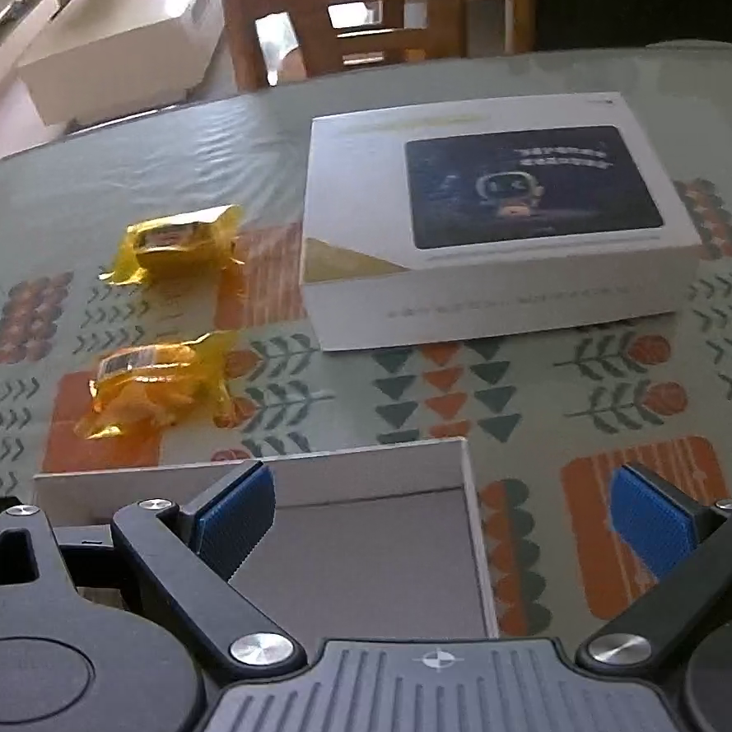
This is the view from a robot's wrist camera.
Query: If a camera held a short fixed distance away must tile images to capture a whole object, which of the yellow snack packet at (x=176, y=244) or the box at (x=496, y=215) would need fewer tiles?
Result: The yellow snack packet
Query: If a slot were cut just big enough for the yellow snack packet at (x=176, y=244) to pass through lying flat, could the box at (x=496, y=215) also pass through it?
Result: No
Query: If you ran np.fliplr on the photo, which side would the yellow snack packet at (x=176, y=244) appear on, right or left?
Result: Right
